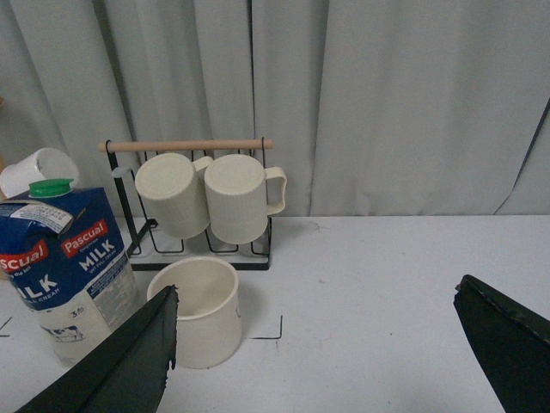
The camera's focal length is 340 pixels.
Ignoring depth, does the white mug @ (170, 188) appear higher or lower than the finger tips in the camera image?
In the camera image, the white mug @ (170, 188) appears higher than the finger tips.
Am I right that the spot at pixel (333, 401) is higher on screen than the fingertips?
No.
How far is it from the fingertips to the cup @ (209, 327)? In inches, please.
The separation between the fingertips and the cup @ (209, 327) measures 10.3 in.
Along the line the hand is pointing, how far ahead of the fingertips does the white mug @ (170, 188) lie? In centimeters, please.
In the gripper's forward direction, the gap from the tips to the white mug @ (170, 188) measures 29.6 cm.
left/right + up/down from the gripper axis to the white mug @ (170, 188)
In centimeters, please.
Aligning the claw with the white mug @ (170, 188) in the tool frame takes 13.6 cm left and 11.5 cm down.
